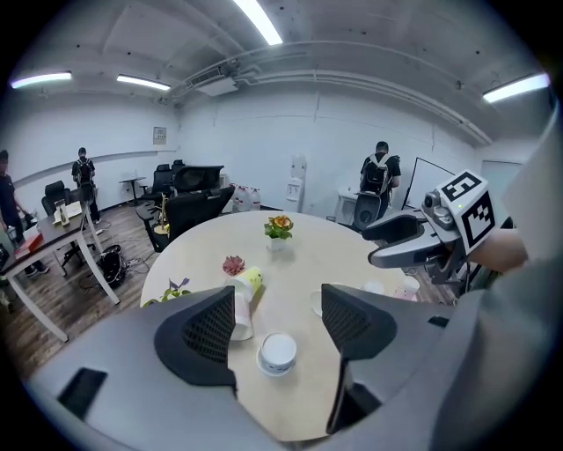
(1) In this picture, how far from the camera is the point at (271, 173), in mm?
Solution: 2796 millimeters
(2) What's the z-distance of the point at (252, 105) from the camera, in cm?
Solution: 243.6 centimeters
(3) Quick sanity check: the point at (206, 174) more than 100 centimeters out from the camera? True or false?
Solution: false
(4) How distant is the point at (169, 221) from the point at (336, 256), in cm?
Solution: 88.9 centimeters
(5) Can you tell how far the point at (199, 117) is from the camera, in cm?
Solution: 292.6 centimeters
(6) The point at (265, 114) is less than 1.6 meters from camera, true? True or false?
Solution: false
